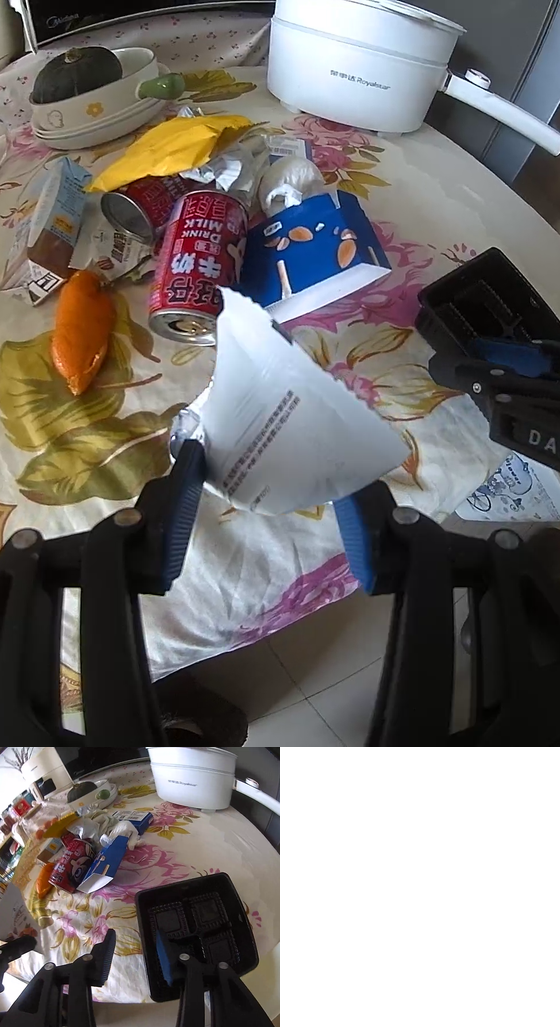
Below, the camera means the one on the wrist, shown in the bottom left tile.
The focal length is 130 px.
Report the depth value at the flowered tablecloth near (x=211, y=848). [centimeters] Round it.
Close to 20 cm.
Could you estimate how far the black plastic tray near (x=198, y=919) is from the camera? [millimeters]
It's 144 mm away.
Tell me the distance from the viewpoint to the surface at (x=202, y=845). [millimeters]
The surface at (x=202, y=845) sits about 205 mm away.
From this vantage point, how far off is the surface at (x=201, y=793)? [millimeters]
215 mm or so.
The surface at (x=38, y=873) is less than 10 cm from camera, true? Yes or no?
no
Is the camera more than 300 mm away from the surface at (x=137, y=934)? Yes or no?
no
